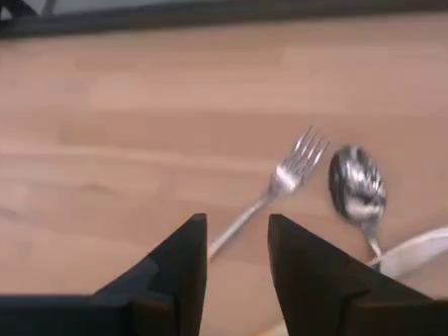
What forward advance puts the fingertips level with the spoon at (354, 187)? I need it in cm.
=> 13.7 centimetres
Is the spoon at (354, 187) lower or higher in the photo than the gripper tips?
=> higher
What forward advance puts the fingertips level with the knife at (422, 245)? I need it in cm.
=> 11.1 centimetres
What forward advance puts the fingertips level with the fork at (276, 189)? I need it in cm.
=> 16.9 centimetres
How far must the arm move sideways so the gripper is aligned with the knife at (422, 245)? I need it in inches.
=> right 5.7 inches
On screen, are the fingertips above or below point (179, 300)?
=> above
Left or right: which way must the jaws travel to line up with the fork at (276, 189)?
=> right
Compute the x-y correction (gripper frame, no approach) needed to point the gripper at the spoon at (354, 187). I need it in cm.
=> right 9.9 centimetres; down 3.9 centimetres
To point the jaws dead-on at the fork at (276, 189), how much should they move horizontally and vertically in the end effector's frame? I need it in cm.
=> right 4.7 centimetres; down 5.4 centimetres
